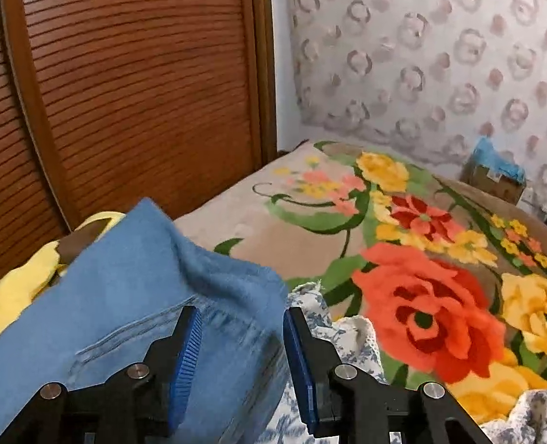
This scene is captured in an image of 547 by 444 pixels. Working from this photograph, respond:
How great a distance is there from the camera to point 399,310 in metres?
0.519

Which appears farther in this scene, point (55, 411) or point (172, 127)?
point (172, 127)

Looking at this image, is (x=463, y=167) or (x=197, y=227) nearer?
(x=197, y=227)

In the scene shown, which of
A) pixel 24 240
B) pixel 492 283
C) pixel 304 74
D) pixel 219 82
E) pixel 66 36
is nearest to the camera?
pixel 66 36

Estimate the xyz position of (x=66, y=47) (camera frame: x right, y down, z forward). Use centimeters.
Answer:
(-37.7, -34.3, 39.9)

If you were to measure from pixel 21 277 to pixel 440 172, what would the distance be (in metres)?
1.792

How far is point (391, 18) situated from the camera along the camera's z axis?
3.970ft

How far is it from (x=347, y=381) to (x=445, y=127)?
65.58 inches

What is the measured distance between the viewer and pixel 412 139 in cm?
151.1

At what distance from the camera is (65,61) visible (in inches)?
16.22

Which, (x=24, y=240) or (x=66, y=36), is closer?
(x=66, y=36)

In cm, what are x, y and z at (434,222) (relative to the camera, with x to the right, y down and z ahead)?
(44.6, -0.5, 75.3)

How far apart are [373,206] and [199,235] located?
461mm

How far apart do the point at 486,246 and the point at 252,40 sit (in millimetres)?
905

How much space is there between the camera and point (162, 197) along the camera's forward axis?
0.756 m

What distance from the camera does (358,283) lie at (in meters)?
0.572

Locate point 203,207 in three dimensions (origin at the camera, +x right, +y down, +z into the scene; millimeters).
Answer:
(-170, -38, 729)

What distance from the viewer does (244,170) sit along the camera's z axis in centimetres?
102.9

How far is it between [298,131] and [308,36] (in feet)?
2.053

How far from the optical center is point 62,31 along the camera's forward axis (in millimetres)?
375

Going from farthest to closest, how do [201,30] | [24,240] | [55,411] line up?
[201,30], [24,240], [55,411]

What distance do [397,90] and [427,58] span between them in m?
0.256

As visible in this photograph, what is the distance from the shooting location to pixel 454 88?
1228mm
